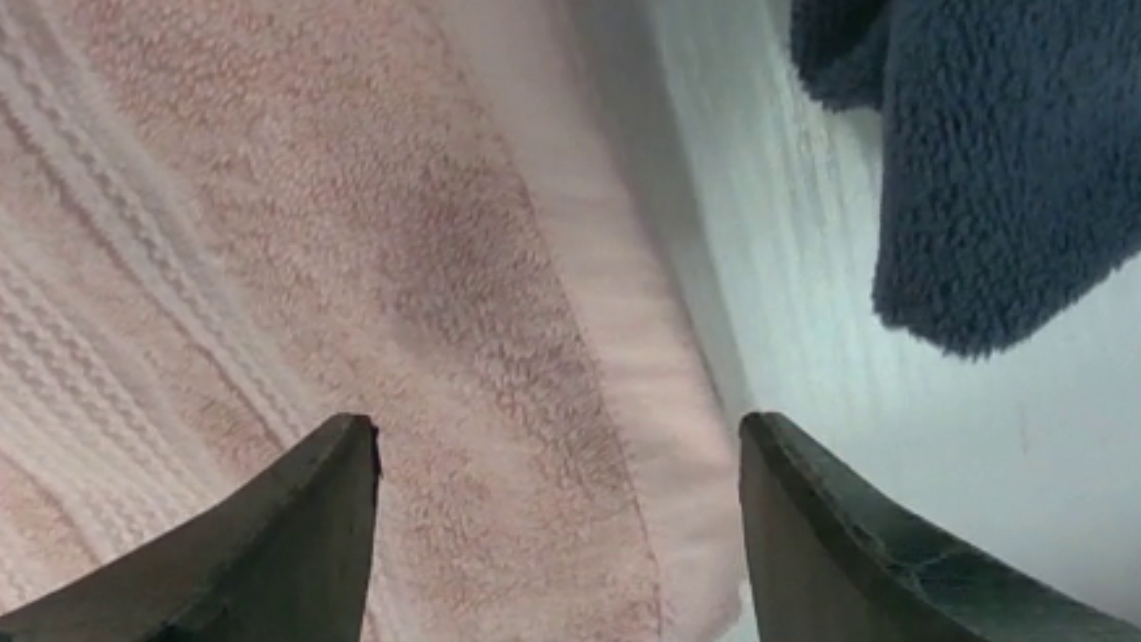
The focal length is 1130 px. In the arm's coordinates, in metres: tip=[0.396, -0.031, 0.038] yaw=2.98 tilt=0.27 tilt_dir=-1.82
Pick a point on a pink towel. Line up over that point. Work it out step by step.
Pink towel: at (22, 178)
Spot straight below the gripper: (552, 344)
Gap right in the picture ≈ -0.068 m
Gap up in the picture ≈ 0.030 m
Picture right, in the arm's axes = (cos(yaw), sin(yaw)) = (cos(2.98), sin(2.98)) = (-0.987, 0.161)
Picture up, in the arm's axes = (-sin(yaw), cos(yaw)) = (-0.161, -0.987)
Move = gap right * picture right + gap up * picture up = -0.068 * (-0.987, 0.161) + 0.030 * (-0.161, -0.987) = (0.062, -0.041) m
Target = tip + move = (0.396, -0.031) + (0.062, -0.041) = (0.458, -0.072) m
Distance to move = sqrt(0.062^2 + (-0.041)^2) = 0.074 m
Already lined up (within 0.02 m)? 0.074 >= 0.02, so no
